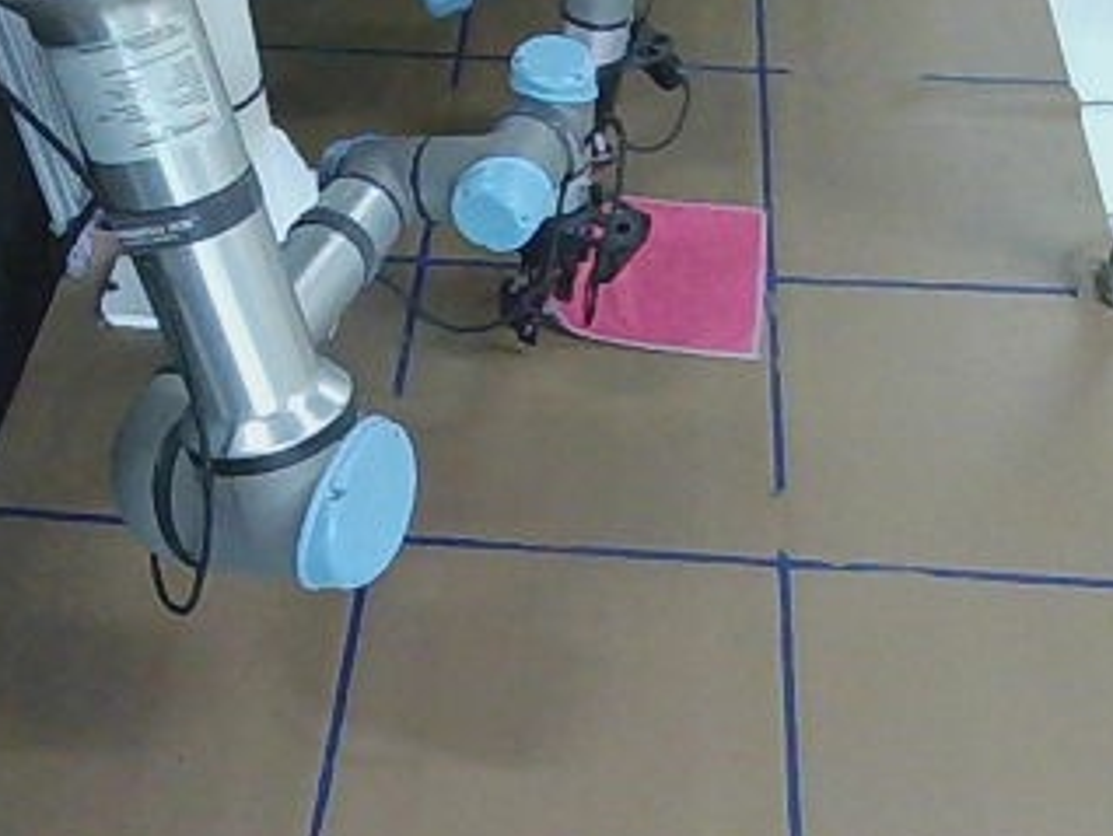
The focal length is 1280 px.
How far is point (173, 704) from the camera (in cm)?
114.7
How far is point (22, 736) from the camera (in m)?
1.124
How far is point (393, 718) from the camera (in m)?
1.135
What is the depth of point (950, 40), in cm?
173.4
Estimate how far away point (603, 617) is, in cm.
119.9
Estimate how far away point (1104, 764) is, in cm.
111.2
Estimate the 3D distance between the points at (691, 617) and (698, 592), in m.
0.031
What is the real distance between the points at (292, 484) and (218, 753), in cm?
39.0
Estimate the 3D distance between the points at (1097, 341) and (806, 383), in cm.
33.0
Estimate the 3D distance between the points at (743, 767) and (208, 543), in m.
0.508
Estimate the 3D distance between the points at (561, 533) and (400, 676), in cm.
22.0
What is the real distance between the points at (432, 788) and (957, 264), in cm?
87.3
